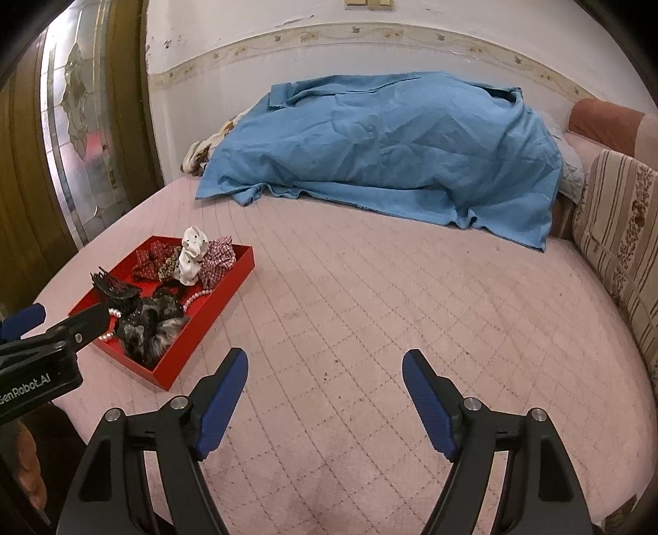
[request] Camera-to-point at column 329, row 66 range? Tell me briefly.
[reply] 64.8 cm.
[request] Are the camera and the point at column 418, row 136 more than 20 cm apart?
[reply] Yes
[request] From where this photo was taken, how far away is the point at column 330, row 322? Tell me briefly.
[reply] Somewhere near 29.8 cm.
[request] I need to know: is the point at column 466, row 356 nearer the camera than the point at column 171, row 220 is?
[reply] Yes
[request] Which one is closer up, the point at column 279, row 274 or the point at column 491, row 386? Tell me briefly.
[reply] The point at column 491, row 386 sits closer.
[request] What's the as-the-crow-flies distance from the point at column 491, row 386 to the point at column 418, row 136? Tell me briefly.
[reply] About 51.0 cm.
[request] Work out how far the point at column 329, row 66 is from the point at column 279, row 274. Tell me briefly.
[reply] It comes to 81.0 cm.
